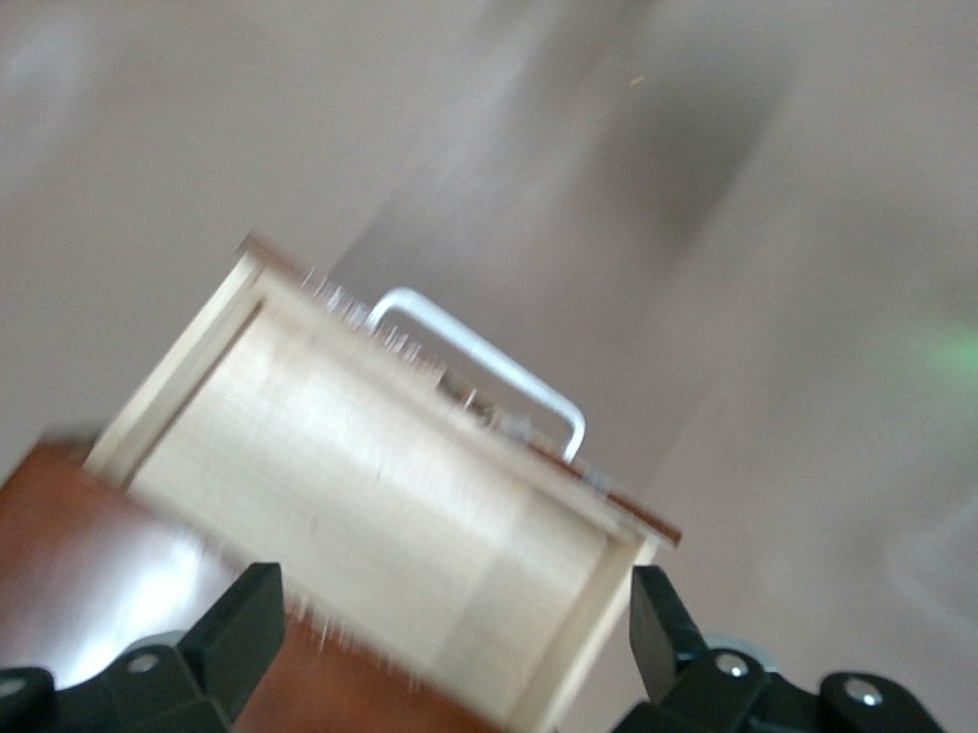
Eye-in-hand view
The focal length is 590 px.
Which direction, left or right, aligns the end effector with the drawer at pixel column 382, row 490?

left

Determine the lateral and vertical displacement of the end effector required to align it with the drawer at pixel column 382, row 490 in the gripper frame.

left 6.5 cm; down 3.9 cm

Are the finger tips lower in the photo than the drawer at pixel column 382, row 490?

yes

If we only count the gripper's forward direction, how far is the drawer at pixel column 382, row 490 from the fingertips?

23.5 cm

